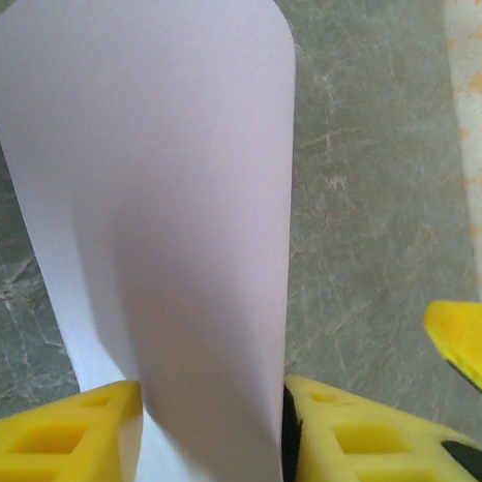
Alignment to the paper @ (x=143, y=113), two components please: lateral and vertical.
1cm to the left, then 6cm up
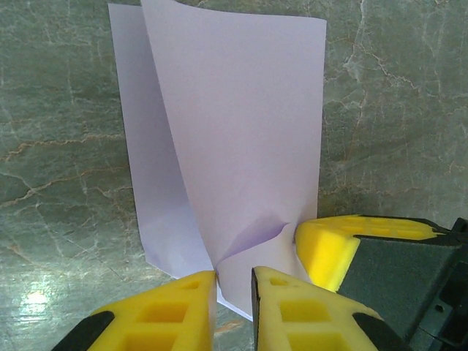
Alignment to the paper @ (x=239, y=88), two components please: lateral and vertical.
0cm to the right, then 5cm up
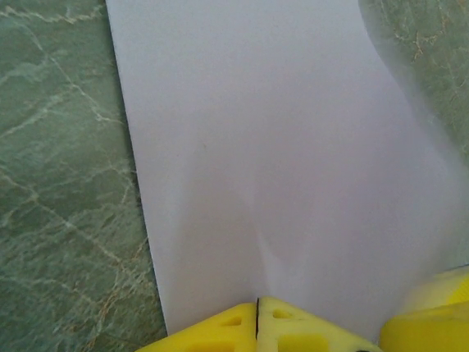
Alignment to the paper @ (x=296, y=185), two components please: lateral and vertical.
1cm to the right, then 3cm up
